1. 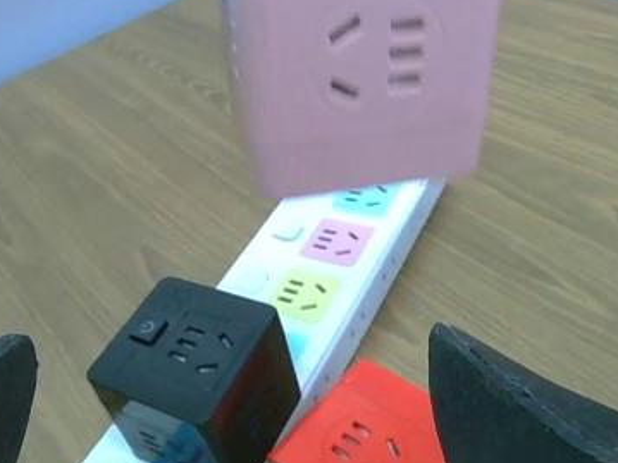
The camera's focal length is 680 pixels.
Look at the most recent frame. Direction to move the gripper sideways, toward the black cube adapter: left.
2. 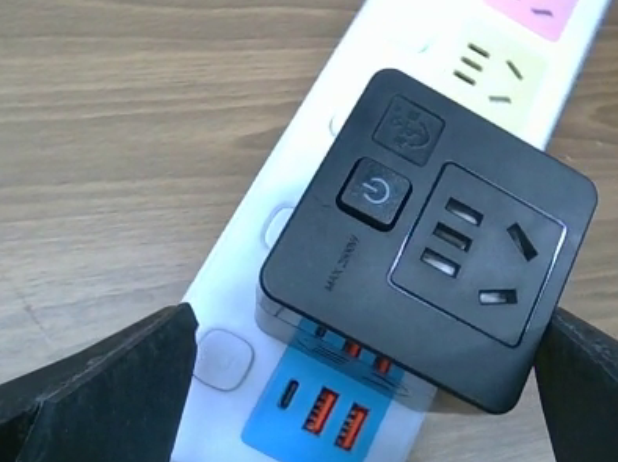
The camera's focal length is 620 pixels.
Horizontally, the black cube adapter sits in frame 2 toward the right.
